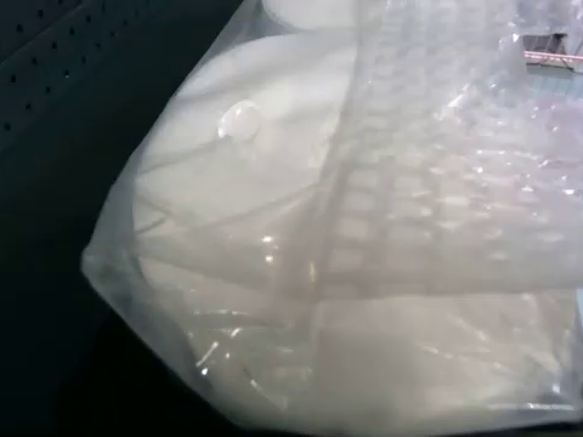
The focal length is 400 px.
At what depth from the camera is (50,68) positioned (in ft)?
0.99

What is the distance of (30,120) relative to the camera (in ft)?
0.96

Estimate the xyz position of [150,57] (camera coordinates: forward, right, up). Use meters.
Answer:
(0.365, -0.129, 0.146)

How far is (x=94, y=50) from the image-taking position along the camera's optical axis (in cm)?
34.8

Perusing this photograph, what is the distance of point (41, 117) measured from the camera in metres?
0.30

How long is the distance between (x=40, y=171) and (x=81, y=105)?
7.5 cm

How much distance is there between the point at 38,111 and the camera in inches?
11.77

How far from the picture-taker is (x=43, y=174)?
0.27m

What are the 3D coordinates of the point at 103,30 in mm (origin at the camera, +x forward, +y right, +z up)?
(359, -168, 168)

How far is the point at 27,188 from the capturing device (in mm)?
259

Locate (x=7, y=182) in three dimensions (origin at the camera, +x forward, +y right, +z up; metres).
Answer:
(0.261, -0.186, 0.023)

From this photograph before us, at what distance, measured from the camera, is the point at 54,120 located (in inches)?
11.88

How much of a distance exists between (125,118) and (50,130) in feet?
0.18

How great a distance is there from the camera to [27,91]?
28.6 cm
